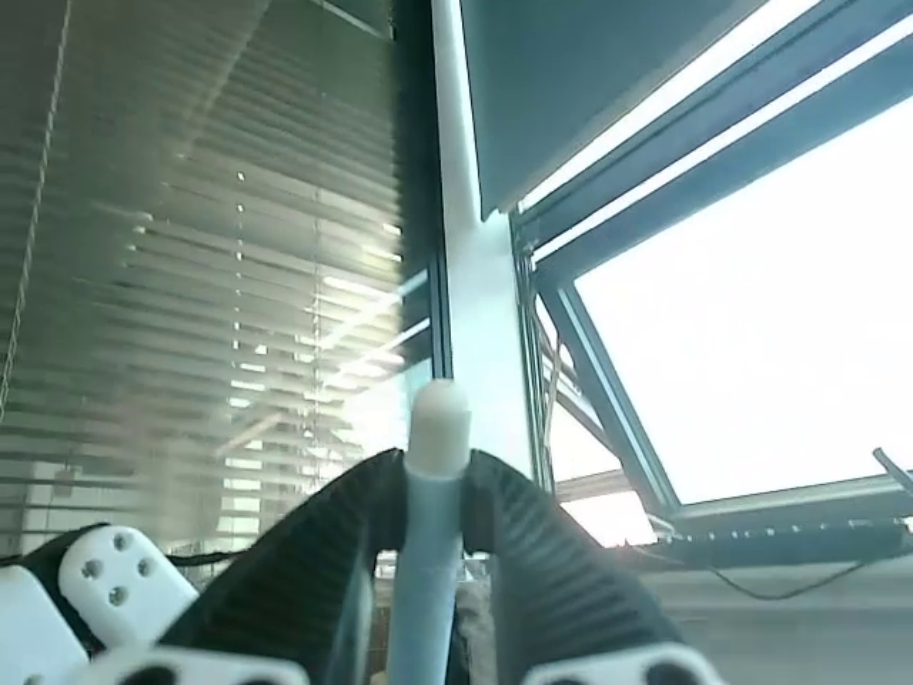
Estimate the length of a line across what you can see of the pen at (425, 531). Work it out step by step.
Real span ≈ 1.1 cm
Endpoints: (405, 530), (462, 535)
Span in pixels = sqrt((462 - 405)^2 + (535 - 530)^2) = 57 px
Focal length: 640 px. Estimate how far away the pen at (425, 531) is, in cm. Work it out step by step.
Depth = focal length * real span / span in pixels = 640 * 1.1 / 57 = 12.4 cm
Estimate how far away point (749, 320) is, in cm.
85.5
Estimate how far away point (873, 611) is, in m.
0.44
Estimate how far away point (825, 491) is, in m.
0.83
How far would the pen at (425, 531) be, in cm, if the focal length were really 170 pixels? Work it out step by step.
Depth = focal length * real span / span in pixels = 170 * 1.1 / 57 = 3.3 cm
